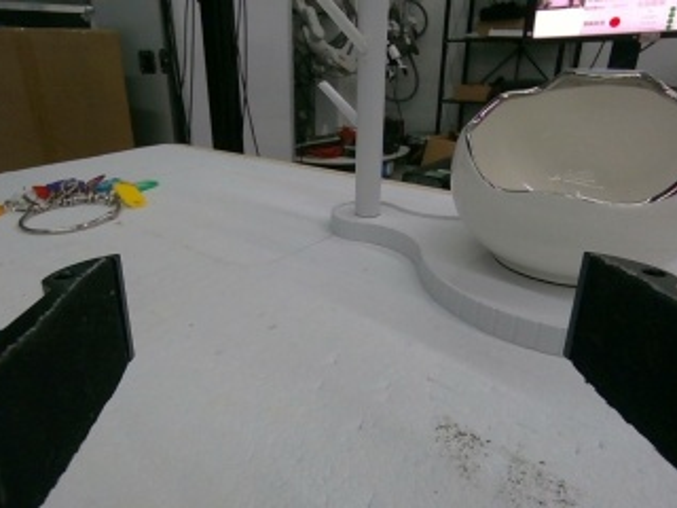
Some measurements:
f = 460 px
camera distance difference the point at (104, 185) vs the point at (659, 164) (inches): 8.8
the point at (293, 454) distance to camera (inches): 6.4
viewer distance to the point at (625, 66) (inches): 60.5
